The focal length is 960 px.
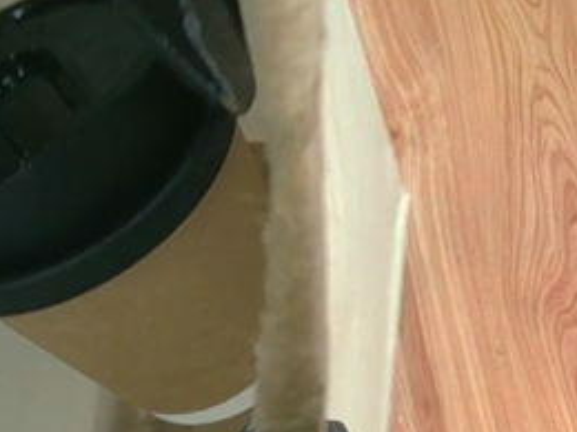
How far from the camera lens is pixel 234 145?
0.204 meters

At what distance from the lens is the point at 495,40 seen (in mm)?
536

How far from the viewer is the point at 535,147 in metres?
0.524

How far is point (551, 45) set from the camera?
54.7 cm

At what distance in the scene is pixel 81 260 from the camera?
7.51 inches

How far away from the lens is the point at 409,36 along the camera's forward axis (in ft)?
1.708

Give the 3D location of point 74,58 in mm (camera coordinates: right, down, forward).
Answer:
(-47, -34, 213)

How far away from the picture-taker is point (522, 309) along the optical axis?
491mm

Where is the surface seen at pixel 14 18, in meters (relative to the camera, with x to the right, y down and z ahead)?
(-0.062, -0.044, 0.223)

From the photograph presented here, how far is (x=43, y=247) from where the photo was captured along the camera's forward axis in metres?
0.193

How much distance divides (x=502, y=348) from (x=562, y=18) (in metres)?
0.198

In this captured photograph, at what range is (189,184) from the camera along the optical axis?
0.195m

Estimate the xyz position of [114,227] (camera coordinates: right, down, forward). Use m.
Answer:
(-0.035, 0.003, 0.192)
